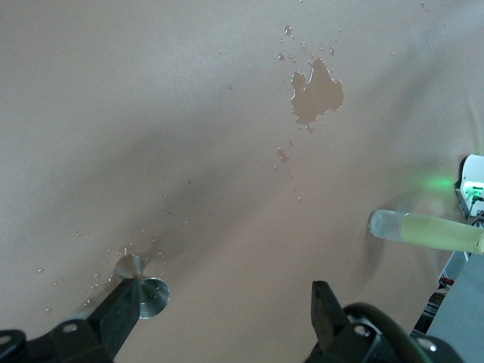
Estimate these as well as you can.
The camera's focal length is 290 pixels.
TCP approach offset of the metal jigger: 261 millimeters.
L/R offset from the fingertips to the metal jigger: 158 millimeters to the left.
